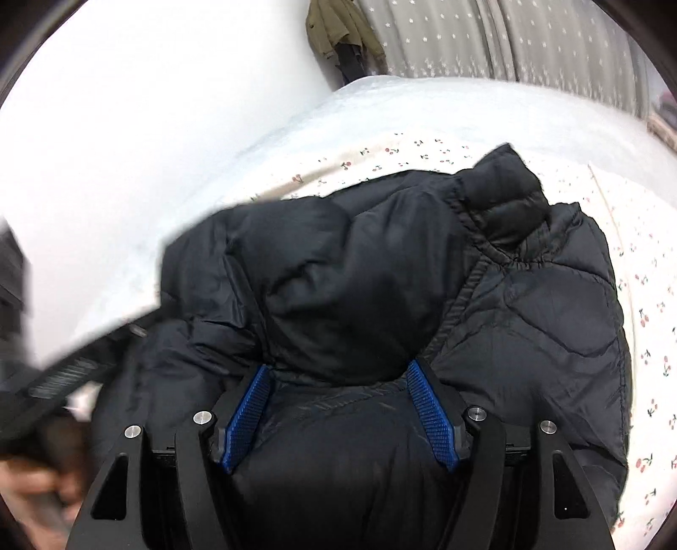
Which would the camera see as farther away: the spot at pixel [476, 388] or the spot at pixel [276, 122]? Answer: That's the spot at pixel [276, 122].
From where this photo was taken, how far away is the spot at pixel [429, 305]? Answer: It's 13.0 cm away.
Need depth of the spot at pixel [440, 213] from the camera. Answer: It's about 13.5 cm away.
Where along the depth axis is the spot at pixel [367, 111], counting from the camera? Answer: About 43.5 cm from the camera.
